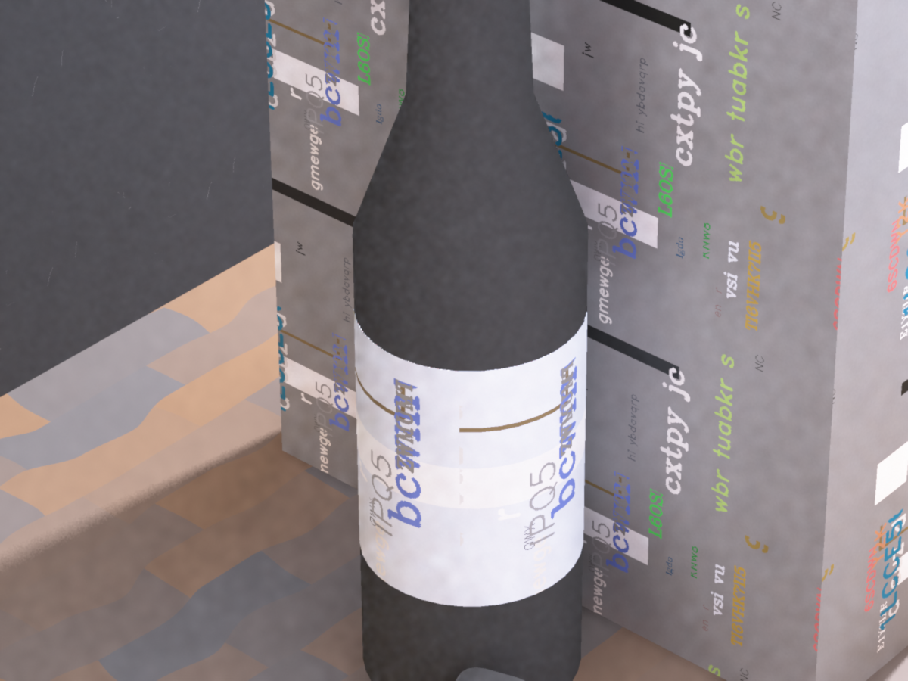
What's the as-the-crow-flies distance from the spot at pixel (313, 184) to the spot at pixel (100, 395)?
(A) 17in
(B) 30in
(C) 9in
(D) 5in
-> D
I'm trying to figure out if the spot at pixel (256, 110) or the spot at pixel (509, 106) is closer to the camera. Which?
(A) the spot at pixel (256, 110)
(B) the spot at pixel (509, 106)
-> B
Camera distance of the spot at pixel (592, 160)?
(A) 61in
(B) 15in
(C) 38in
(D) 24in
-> C
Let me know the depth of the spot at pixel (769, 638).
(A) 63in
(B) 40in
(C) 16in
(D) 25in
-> B
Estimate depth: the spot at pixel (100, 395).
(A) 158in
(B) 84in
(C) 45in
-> C
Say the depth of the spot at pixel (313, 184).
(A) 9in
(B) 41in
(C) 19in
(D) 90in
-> B
